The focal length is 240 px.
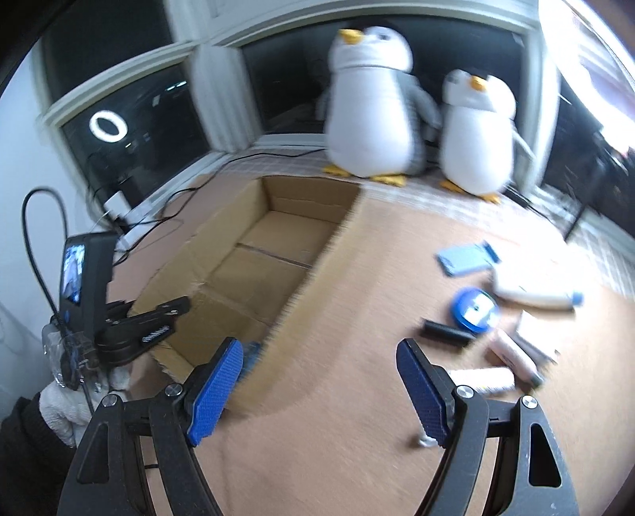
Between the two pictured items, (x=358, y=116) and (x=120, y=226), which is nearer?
(x=358, y=116)

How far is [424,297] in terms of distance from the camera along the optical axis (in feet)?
0.763

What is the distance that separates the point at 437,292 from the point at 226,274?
247mm

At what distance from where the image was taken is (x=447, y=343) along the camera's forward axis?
0.193 meters

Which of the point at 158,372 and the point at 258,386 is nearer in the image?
the point at 258,386

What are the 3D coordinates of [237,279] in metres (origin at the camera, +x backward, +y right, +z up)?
(-0.284, -0.098, -0.004)

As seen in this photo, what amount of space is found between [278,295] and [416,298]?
0.144 metres

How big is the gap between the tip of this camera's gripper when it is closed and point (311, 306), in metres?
0.081

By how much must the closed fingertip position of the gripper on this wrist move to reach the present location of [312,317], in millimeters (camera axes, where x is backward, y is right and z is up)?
(-92, -7, -1)

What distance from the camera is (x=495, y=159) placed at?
0.258m

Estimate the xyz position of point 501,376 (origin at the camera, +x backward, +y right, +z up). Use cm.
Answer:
(-15.4, 15.6, -8.6)

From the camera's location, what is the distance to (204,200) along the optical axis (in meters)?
0.450

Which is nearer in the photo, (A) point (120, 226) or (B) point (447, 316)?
(B) point (447, 316)

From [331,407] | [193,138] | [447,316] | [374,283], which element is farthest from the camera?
[193,138]

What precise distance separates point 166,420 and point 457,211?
383mm

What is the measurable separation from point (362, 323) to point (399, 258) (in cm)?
9.3

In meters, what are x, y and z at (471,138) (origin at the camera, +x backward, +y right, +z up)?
(-0.258, 0.218, 0.196)

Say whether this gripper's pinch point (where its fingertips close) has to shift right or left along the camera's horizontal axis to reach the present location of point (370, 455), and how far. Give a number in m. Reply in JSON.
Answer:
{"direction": "right", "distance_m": 0.039}

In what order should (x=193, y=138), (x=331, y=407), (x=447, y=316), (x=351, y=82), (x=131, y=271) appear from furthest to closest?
(x=193, y=138) → (x=131, y=271) → (x=351, y=82) → (x=447, y=316) → (x=331, y=407)

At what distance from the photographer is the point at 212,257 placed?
0.964 ft

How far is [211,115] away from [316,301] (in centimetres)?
61.8

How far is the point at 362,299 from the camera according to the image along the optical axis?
0.800 ft

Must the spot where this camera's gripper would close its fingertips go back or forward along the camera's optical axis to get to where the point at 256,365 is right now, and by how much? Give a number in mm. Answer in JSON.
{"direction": "forward", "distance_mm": 23}

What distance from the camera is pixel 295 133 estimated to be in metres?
0.553

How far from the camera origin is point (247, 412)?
179mm

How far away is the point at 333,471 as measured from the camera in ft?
0.478

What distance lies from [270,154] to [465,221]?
1.528ft
